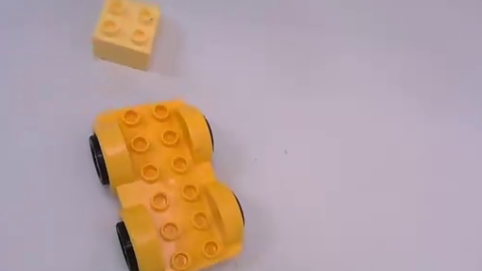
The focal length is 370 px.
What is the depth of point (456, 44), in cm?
38.0
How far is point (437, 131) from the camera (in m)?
0.322
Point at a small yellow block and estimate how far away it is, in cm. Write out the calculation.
Location: (124, 31)
Opposite edges: (118, 62), (135, 0)
Apparent size = sqrt((135 - 118)^2 + (62 - 0)^2) = 64 px
True size ≈ 4.0 cm
Depth = focal length * true size / apparent size = 370 * 4.0 / 64 = 23.1 cm
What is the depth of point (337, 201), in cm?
25.6
